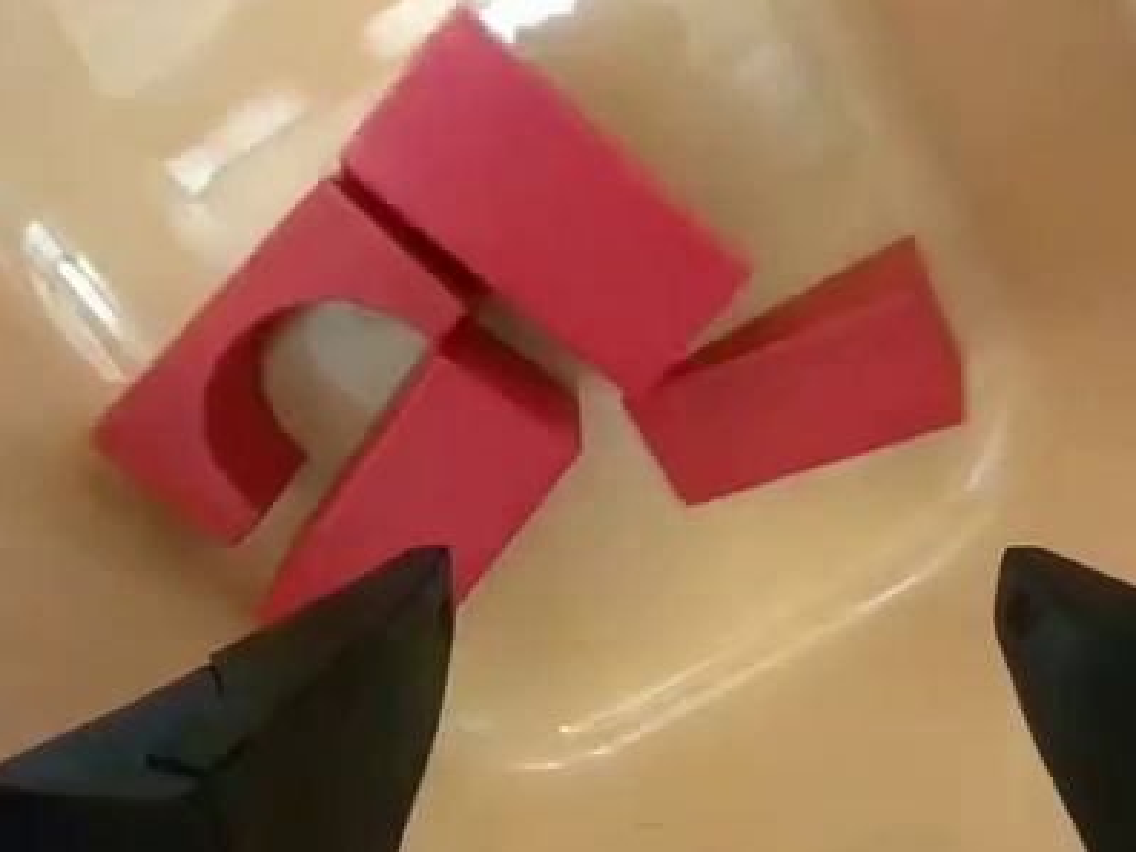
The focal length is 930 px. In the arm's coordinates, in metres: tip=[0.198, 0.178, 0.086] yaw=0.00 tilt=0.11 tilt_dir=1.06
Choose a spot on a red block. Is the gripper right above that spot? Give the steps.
Red block: at (483, 162)
Spot straight below the gripper: (682, 436)
Offset right in the image ≈ -0.032 m
Offset up in the image ≈ 0.050 m
Image right, in the arm's axes = (cos(yaw), sin(yaw)) = (cos(0.00), sin(0.00)) = (1.000, 0.000)
Image up, in the arm's axes = (-sin(yaw), cos(yaw)) = (0.000, 1.000)
Move = offset right × image right + offset up × image up = -0.032 × (1.000, 0.000) + 0.050 × (0.000, 1.000) = (-0.032, 0.050) m
Goal = tip + move = (0.198, 0.178) + (-0.032, 0.050) = (0.166, 0.228) m
Distance to move = √((-0.032)² + 0.050²) = 0.059 m
Lined up (within 0.02 m)? 0.059 ≥ 0.02, so no
